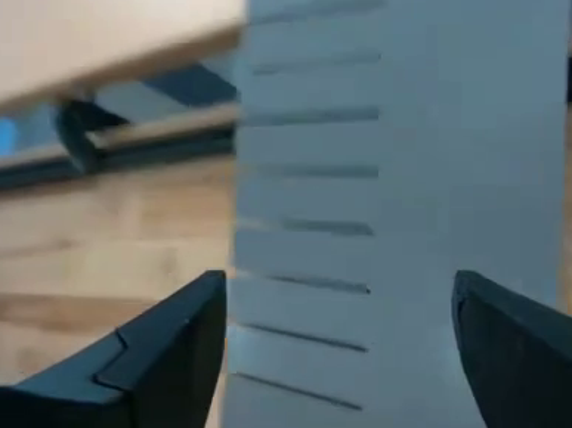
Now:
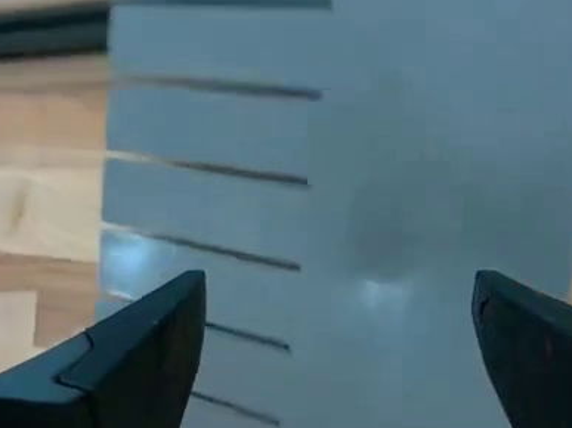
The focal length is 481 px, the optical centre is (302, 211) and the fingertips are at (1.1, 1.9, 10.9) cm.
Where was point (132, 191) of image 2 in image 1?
[255, 246]
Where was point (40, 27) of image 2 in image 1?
[185, 141]
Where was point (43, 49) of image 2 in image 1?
[187, 155]
